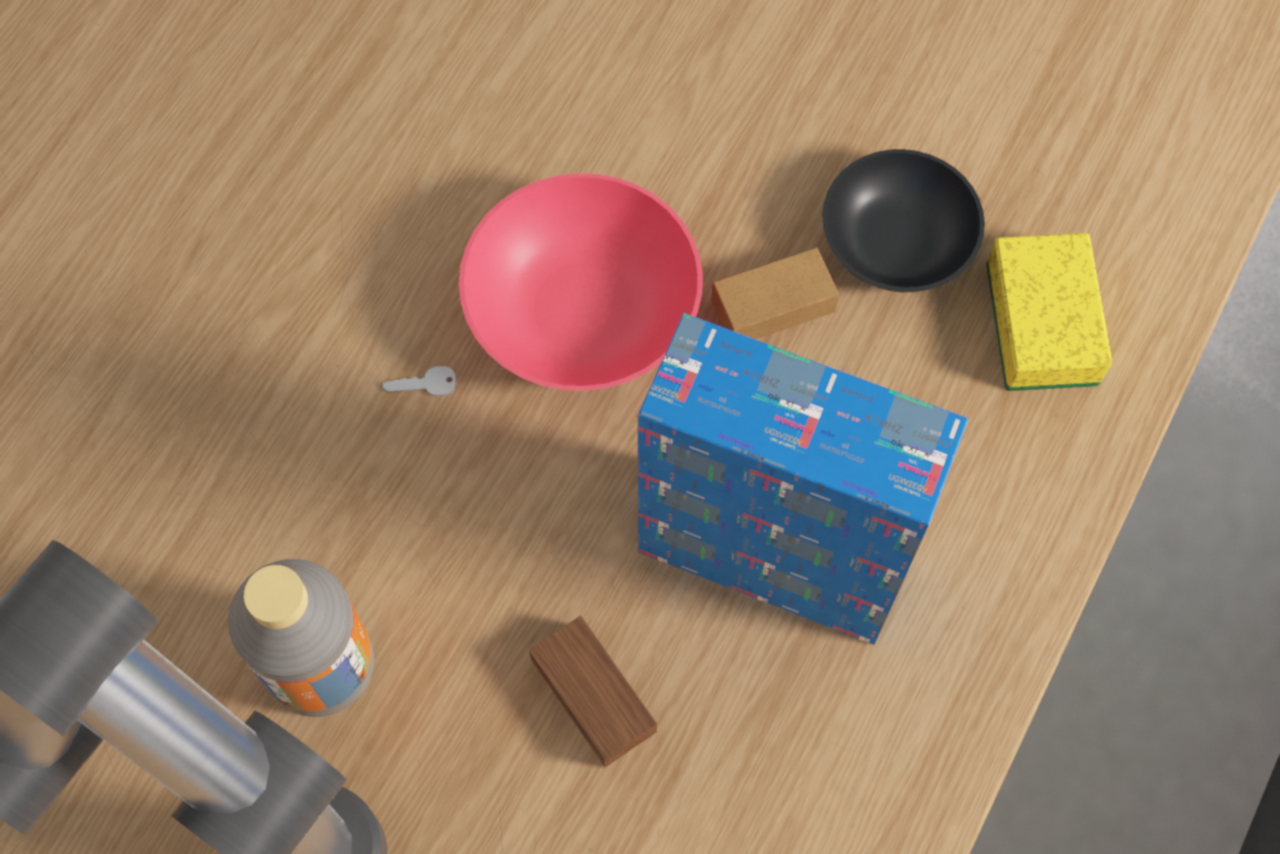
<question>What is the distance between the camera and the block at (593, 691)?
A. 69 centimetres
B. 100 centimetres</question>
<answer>B</answer>
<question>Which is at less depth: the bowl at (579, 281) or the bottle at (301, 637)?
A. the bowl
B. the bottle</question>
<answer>B</answer>
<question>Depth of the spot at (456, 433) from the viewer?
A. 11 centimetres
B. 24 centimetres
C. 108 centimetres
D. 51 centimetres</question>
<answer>C</answer>
